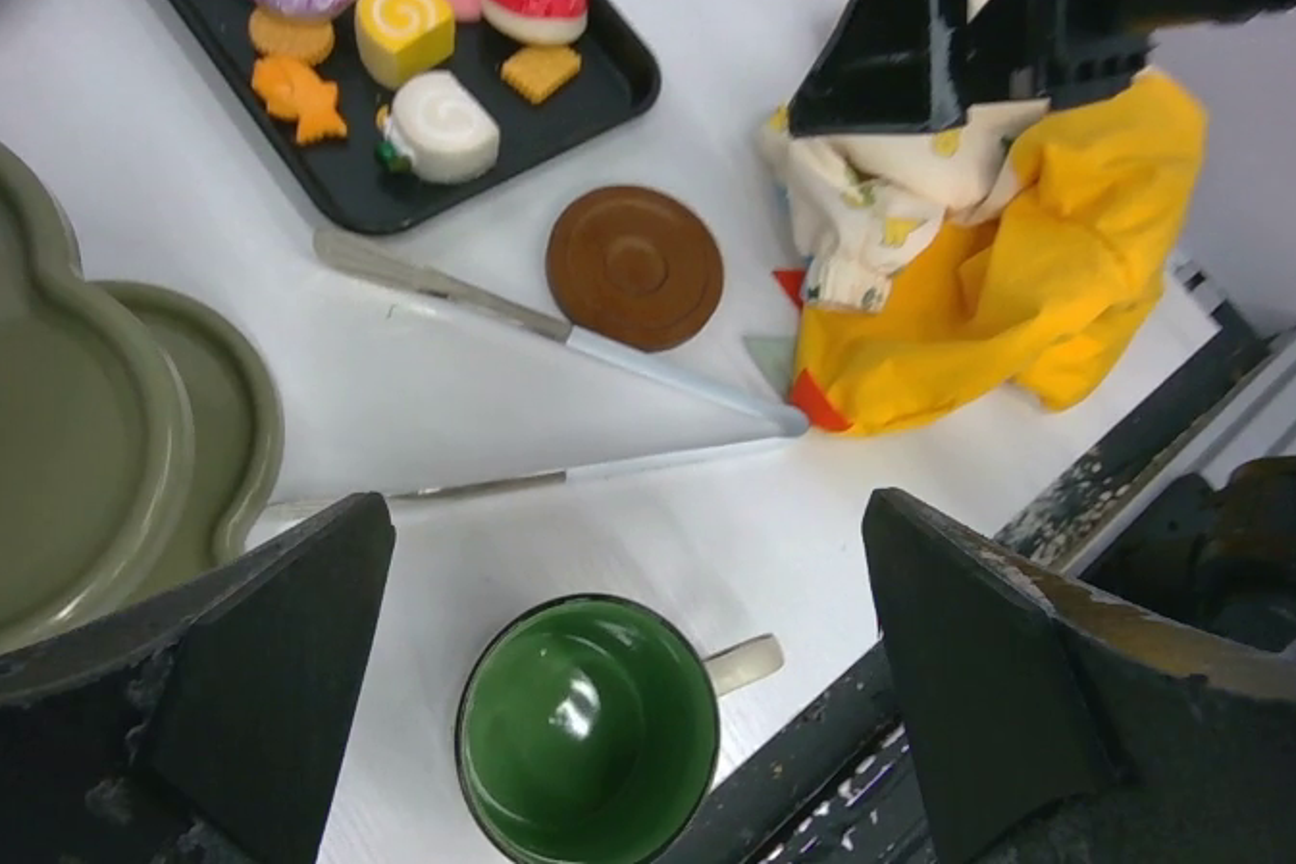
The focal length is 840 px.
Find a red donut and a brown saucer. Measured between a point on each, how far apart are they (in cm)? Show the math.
Red donut: at (536, 2), depth ≈ 51.6 cm
Brown saucer: at (632, 258), depth ≈ 50.5 cm
Offset across the image ≈ 17.3 cm
Depth offset = 51.6 − 50.5 = 1.1 cm
Straight-line distance = √(offset across the image² + depth offset²) = √(17.3² + 1.1²) = 17.3 cm
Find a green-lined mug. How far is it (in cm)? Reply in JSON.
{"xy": [586, 728], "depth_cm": 39.6}
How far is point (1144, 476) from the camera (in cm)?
54.8
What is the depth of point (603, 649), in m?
0.374
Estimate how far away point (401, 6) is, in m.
0.494
